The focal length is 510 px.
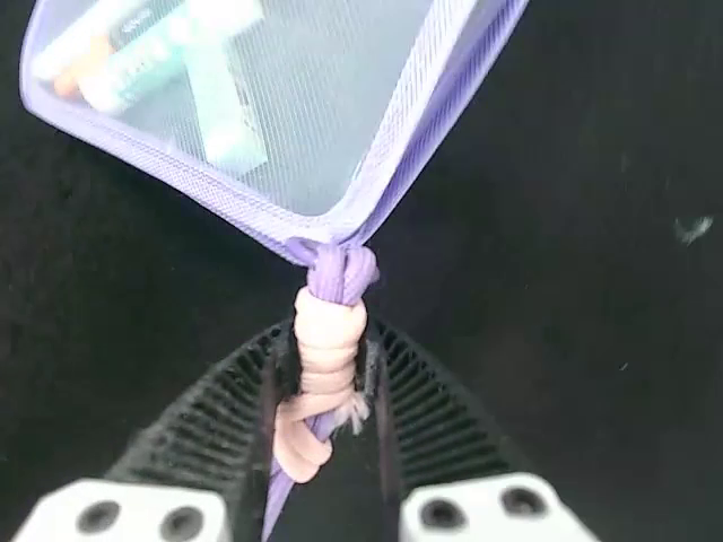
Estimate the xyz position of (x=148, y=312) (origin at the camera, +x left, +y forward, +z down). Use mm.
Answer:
(108, 269, 25)

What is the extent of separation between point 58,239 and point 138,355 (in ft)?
0.233

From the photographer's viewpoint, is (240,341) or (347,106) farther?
(240,341)

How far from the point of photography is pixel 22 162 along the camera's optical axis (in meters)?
0.254

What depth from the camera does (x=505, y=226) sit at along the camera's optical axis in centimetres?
28.4

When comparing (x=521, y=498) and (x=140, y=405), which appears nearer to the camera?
(x=521, y=498)

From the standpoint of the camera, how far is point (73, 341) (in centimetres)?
26.7

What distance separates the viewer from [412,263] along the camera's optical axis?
0.280 metres

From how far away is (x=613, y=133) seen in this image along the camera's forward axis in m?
0.284

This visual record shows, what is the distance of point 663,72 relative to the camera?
0.930ft

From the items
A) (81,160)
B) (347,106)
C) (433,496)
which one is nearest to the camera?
(433,496)

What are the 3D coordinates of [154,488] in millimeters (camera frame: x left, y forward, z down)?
(30, 78, 34)

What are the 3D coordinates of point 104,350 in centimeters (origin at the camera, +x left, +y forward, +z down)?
(13.1, 26.9, 4.5)

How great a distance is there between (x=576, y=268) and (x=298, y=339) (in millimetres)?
219

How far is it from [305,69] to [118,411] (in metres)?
0.201

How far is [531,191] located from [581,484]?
0.578 feet

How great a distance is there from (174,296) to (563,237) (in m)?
0.215

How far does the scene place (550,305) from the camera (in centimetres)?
29.3

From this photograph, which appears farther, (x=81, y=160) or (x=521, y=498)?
(x=81, y=160)

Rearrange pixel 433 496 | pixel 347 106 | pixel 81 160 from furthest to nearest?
1. pixel 81 160
2. pixel 347 106
3. pixel 433 496

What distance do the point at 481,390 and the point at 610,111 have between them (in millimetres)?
171

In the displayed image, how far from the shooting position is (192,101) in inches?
7.83

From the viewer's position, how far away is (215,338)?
10.73 inches
